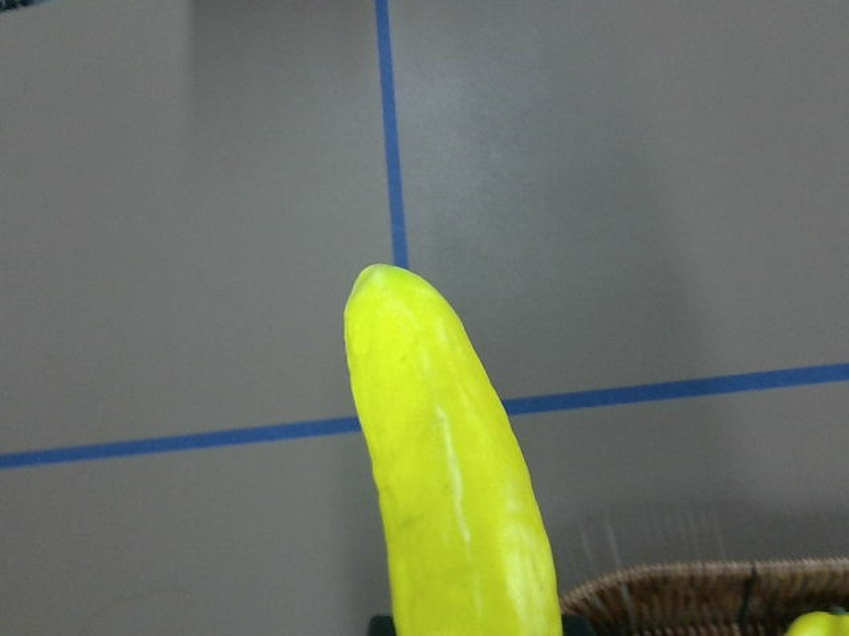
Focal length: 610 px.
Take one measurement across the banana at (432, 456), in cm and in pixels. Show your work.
Real size: about 3.4 cm
Edges: (372, 467), (515, 441)
Size in the image = sqrt((515 - 372)^2 + (467 - 441)^2) = 145 px
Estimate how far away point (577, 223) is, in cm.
41.0
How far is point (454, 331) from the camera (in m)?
0.15
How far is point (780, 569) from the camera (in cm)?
29.7
